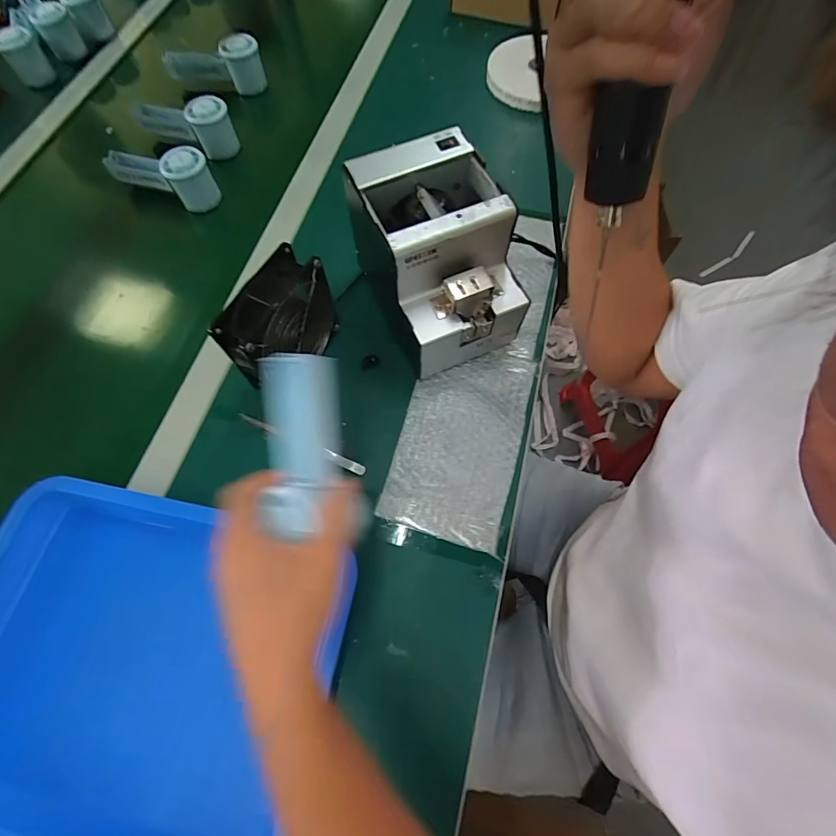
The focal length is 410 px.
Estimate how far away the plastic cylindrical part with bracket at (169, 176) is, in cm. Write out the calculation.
Edges: (109, 151), (221, 199)
Real span ≈ 16.9 cm
Span in pixels = √((221 − 109)² + (199 − 151)²) = 122 px
Depth = focal length × real span / span in pixels = 410 × 16.9 / 122 = 56.8 cm
